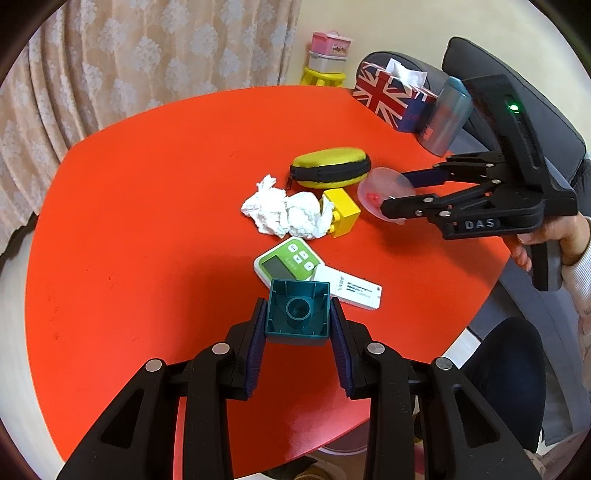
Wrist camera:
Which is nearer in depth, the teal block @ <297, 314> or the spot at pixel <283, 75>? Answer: The teal block @ <297, 314>
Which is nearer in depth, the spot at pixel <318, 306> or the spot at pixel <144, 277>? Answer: The spot at pixel <318, 306>
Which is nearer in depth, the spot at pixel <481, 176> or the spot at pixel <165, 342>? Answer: The spot at pixel <165, 342>
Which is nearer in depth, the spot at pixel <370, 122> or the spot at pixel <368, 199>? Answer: The spot at pixel <368, 199>
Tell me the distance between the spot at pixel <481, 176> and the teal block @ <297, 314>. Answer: About 20.9cm
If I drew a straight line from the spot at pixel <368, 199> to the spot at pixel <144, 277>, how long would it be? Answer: About 21.3cm
